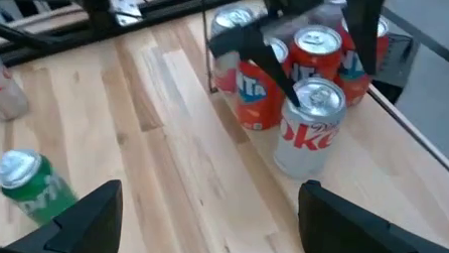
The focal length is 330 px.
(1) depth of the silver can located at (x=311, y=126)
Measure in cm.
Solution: About 34.7 cm.
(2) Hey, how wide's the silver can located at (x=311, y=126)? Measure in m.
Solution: About 0.063 m.
